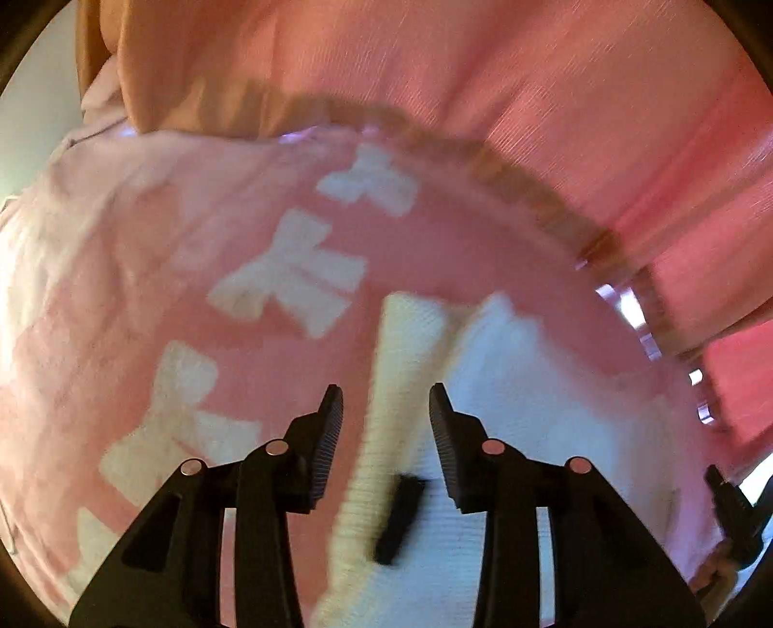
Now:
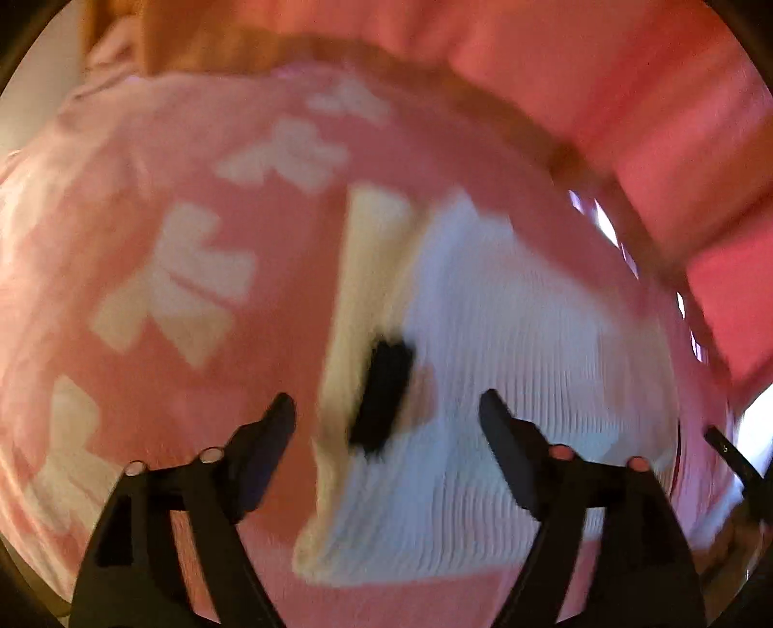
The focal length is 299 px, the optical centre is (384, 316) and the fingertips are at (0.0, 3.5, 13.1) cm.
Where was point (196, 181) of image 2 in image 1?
[189, 304]
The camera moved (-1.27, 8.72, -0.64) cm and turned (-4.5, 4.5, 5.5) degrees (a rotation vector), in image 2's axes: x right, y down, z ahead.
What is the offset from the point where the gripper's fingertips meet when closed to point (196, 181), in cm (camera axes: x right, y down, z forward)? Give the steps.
Same point in image 1: (189, 304)
Lens distortion: too large to triangulate
Depth: about 15.9 cm
Right of the camera: about -12.9 cm
Down from the camera: about -9.3 cm
From the fingertips = (right, down, depth) - fingertips = (-12.9, -9.3, 15.9) - (0.0, 3.5, 13.1) = (-12.9, -12.8, 2.8) cm
Would the fingertips close on that exact spot? no
